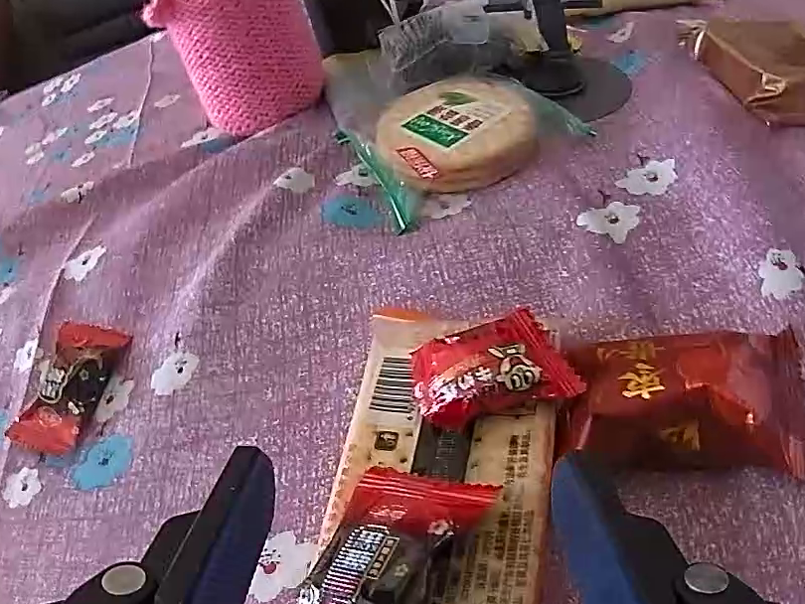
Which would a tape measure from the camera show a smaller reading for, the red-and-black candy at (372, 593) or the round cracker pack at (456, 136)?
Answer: The red-and-black candy.
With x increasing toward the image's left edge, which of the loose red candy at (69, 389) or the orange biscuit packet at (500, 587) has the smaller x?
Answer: The orange biscuit packet.
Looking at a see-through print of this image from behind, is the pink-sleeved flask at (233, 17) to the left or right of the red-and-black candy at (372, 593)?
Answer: Right.
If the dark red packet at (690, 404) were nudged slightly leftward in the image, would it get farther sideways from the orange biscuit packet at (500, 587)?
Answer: No.
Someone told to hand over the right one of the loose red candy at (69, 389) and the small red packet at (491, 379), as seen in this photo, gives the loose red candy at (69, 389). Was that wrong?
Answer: Yes.
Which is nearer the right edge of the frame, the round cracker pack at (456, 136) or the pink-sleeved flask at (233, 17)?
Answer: The round cracker pack.
